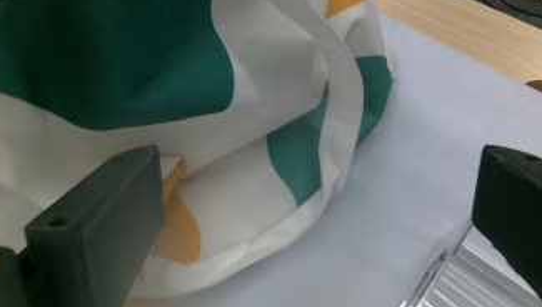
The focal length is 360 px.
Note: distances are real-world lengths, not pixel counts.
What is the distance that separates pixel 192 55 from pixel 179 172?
3.53 inches

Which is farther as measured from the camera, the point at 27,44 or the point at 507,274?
the point at 507,274

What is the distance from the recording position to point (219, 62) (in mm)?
177

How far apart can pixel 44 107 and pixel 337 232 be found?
187 millimetres

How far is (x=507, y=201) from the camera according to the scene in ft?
0.271

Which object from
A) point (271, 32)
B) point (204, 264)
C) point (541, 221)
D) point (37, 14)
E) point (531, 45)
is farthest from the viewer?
point (531, 45)

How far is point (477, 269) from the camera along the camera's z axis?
231 mm

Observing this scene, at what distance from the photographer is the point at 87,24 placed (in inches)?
5.41

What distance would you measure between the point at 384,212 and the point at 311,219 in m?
0.062

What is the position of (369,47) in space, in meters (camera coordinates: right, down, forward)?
(0.063, -0.068, 0.228)

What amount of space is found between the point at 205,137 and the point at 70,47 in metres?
0.087

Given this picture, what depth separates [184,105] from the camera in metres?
0.180

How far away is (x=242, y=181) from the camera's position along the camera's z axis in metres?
0.260

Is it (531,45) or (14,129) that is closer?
(14,129)

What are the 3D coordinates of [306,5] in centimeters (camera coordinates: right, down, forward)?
(1.4, -6.1, 14.6)

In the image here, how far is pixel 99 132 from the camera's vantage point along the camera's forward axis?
18.3 cm

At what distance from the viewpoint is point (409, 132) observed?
0.931 ft

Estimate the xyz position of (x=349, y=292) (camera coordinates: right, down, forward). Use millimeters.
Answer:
(50, 89, 233)

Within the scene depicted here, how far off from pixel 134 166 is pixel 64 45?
86 mm

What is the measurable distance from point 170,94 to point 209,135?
4.2 cm

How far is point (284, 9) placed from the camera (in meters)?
0.155

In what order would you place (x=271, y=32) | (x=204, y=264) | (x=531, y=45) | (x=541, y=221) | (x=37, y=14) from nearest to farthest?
1. (x=541, y=221)
2. (x=37, y=14)
3. (x=271, y=32)
4. (x=204, y=264)
5. (x=531, y=45)
